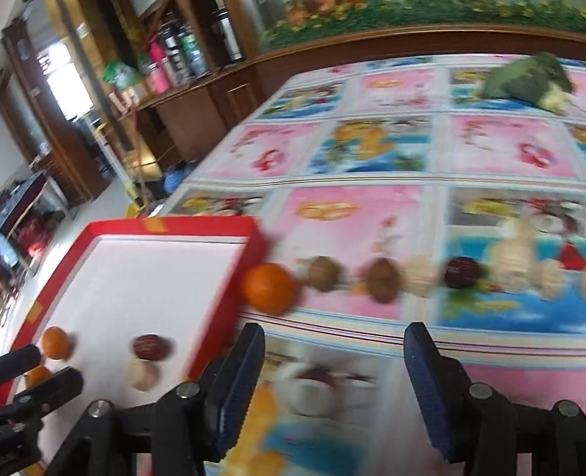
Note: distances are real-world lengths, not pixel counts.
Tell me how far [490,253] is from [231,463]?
0.201m

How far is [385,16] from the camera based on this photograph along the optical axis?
97.1 centimetres

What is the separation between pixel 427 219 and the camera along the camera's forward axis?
0.701 ft

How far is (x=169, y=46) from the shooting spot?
1436mm

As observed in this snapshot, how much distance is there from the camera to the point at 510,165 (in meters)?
0.223

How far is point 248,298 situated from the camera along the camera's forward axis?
0.191m

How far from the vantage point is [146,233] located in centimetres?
29.7

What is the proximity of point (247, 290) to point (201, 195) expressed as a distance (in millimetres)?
190

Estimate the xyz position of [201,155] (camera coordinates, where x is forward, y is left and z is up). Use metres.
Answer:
(1.634, 0.503, 0.449)

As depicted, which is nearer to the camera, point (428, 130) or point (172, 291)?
point (172, 291)

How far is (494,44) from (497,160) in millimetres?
980

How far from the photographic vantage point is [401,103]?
0.376 meters

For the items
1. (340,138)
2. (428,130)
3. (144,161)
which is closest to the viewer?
(428,130)

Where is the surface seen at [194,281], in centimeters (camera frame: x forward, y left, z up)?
(24.0, 7.8, -3.4)

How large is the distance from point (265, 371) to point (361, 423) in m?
0.065

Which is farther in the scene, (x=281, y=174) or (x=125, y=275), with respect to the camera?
(x=281, y=174)

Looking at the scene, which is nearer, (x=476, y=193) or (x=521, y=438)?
(x=521, y=438)

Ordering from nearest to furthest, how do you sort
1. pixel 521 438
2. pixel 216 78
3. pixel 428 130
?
pixel 521 438, pixel 428 130, pixel 216 78

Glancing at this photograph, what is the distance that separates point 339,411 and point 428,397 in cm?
7.9

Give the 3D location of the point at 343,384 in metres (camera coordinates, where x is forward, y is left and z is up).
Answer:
(0.152, -0.025, -0.077)

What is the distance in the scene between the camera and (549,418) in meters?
0.052

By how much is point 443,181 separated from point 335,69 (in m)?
0.393

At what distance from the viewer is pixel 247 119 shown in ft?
1.545
